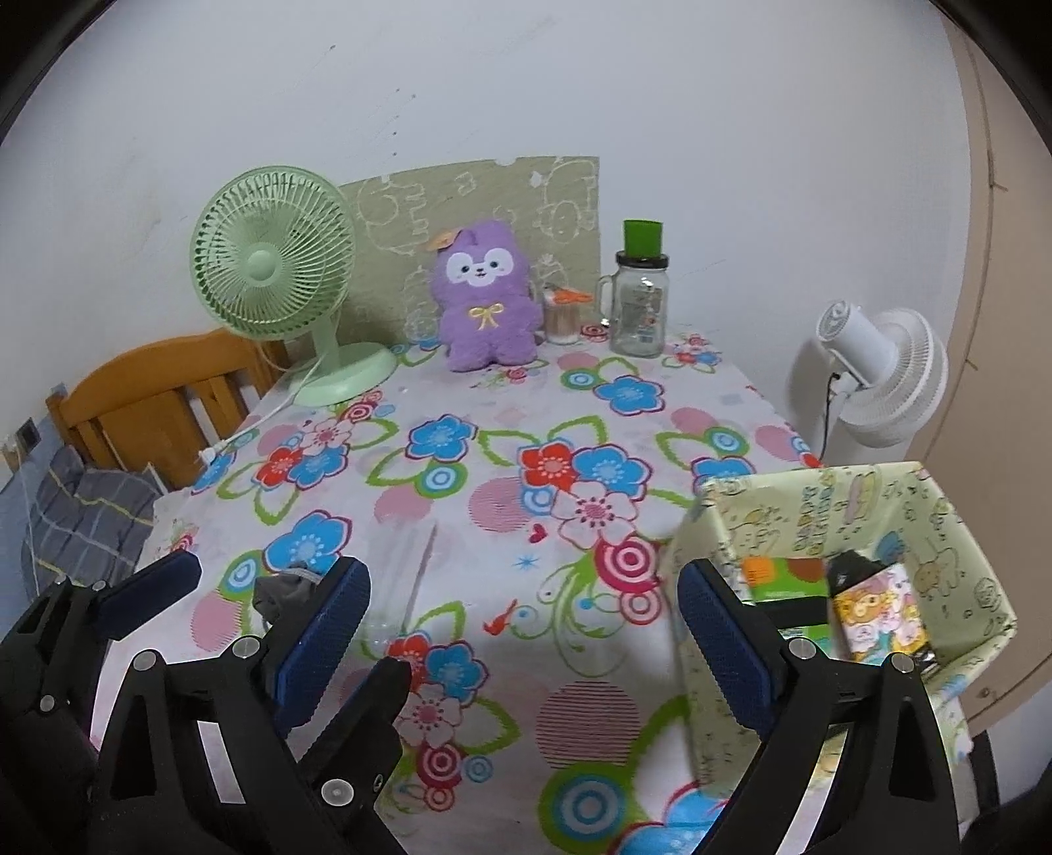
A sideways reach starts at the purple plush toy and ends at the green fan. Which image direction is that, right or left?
left
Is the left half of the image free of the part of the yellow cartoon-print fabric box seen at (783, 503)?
yes
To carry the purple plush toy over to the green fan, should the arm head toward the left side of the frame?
yes
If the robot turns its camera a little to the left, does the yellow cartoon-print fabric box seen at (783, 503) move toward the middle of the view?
no
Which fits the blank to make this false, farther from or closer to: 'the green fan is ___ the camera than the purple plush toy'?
farther from
